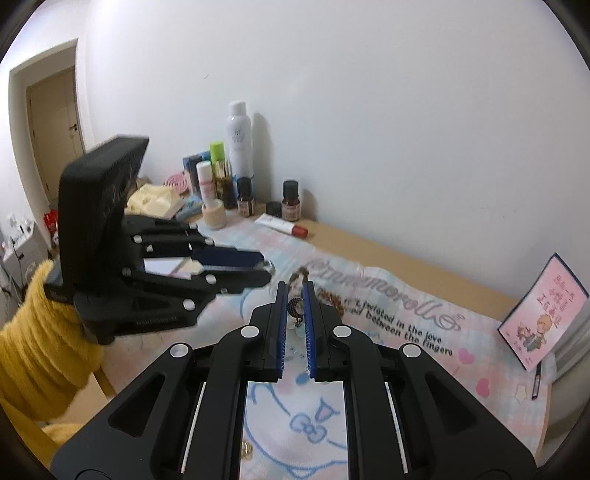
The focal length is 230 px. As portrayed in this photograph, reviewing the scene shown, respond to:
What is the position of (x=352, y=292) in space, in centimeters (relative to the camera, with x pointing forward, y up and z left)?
(32.0, -8.7, -8.7)

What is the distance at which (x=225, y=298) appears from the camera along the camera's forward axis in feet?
1.021

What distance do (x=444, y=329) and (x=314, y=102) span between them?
0.433m

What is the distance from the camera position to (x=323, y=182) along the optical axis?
44.0 cm

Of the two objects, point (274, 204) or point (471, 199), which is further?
point (274, 204)

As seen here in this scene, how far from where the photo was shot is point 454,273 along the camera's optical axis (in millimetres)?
351

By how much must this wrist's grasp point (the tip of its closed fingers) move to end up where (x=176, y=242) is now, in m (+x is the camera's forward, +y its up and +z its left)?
(0.043, 0.030, 0.100)

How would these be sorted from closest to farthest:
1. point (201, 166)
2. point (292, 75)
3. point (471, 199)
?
point (471, 199)
point (292, 75)
point (201, 166)

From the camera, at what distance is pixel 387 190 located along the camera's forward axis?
374 millimetres

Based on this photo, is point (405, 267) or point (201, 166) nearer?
point (405, 267)

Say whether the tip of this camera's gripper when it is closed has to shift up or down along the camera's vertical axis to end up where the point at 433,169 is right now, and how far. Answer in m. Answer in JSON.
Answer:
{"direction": "up", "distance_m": 0.141}

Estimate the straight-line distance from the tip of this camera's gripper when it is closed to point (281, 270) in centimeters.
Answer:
23.2

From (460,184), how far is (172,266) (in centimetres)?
50.8

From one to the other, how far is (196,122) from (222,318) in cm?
52.5

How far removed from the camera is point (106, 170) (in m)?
0.075

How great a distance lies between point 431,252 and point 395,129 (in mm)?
235

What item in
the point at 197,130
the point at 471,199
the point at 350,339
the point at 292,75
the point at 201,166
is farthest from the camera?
the point at 197,130

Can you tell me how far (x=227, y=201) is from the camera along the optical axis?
1.646 ft

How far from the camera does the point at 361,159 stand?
37.4 centimetres

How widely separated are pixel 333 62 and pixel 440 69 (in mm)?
181

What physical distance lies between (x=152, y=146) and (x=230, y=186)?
0.573m

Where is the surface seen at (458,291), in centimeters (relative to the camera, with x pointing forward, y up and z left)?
(31.1, -10.1, -28.8)

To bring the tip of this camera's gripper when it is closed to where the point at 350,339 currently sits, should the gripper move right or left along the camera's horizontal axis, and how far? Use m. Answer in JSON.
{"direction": "right", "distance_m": 0.019}

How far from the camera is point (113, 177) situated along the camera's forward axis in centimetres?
8.7

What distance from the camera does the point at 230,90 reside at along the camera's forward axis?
17.01 inches

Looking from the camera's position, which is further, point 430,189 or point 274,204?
point 274,204

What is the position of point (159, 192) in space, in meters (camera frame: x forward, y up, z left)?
(0.428, 0.090, 0.293)
